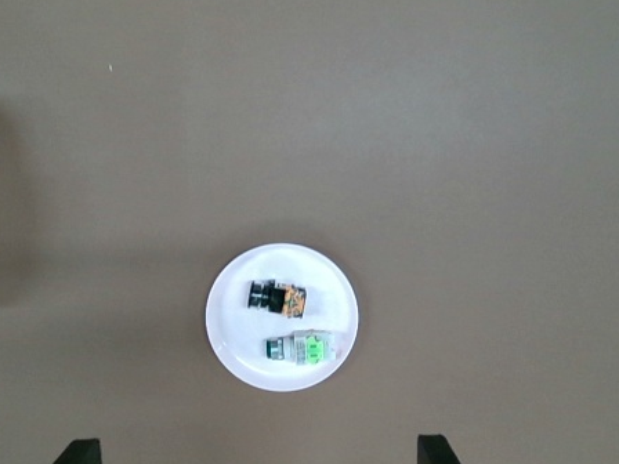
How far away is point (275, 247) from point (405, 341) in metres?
0.20

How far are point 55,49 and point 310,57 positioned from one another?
294 mm

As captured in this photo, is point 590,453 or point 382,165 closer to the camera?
point 382,165

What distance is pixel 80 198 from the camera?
0.64 meters

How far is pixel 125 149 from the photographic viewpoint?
63.2cm

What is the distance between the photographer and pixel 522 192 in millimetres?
649

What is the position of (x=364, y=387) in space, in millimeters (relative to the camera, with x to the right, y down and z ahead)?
(69, 198, 674)

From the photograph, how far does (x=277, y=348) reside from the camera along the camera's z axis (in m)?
0.64

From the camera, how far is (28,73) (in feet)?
2.03

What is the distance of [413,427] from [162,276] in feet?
1.22

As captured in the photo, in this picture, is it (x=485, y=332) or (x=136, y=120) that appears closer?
(x=136, y=120)

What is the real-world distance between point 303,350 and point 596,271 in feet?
1.22

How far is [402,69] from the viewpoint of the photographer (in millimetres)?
628

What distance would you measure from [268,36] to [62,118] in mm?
260

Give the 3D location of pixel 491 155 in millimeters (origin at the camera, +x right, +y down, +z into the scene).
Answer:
(215, -91, 642)

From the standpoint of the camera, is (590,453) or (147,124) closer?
(147,124)

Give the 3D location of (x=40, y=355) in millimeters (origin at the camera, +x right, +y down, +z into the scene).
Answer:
(-340, 157, 659)

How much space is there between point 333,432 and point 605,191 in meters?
0.45

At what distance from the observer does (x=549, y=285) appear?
663 mm

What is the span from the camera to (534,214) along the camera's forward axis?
65.2 centimetres

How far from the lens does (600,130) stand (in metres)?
0.64
